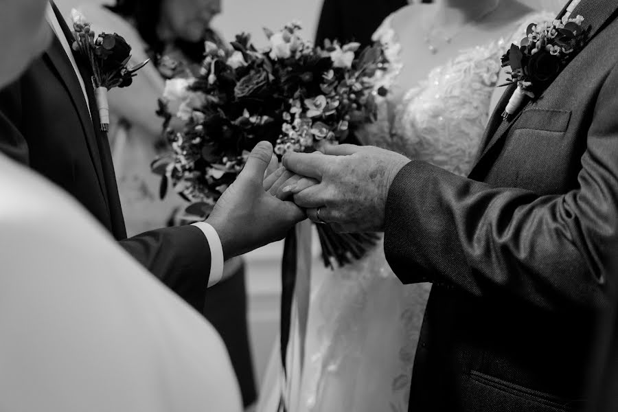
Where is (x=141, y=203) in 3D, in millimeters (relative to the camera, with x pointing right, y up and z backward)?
(-624, 9, -2467)

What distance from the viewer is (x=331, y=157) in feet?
4.83

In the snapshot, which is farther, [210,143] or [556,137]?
[210,143]

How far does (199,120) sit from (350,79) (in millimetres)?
400

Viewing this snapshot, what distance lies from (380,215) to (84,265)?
822 mm

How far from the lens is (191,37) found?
276cm

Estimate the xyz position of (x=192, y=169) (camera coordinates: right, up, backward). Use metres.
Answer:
(-0.30, 0.09, -1.73)

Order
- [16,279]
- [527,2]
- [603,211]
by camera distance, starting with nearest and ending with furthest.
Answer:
[16,279]
[603,211]
[527,2]

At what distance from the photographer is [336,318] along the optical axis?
1893 millimetres

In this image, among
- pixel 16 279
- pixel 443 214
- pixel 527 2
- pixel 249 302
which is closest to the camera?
pixel 16 279

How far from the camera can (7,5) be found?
66cm

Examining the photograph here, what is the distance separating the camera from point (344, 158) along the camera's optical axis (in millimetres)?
1446

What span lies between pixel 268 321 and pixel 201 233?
8.08ft

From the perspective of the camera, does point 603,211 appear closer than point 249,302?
Yes

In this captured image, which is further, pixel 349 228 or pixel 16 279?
pixel 349 228

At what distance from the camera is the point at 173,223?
2.54 metres

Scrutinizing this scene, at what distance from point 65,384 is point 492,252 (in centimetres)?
75

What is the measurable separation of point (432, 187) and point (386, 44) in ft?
2.69

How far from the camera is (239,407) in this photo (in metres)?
0.76

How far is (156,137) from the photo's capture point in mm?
2502

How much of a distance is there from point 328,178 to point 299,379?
0.62 m

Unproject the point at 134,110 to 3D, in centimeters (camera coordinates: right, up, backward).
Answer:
(-64, 35, -242)

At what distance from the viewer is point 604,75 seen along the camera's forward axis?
1.11 m
